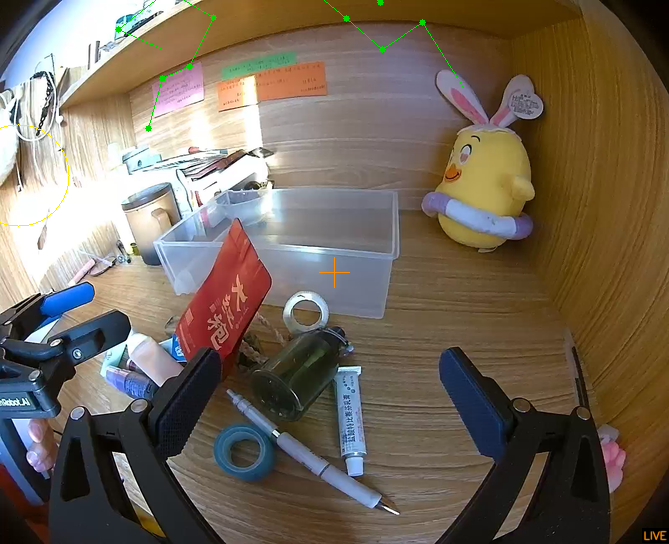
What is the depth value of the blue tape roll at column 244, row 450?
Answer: 14.2 cm
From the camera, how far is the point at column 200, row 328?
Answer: 16.5 cm
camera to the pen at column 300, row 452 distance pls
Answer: 13.2 cm
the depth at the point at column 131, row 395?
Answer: 15.0 cm
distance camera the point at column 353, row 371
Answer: 18.5 cm
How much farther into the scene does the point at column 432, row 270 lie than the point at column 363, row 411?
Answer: 13.0 cm
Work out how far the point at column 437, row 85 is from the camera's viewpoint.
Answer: 29.9 cm
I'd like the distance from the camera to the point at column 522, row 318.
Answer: 21.5 cm
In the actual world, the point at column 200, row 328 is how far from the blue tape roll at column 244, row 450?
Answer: 9.2 cm
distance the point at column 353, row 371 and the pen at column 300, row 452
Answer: 7.3 cm
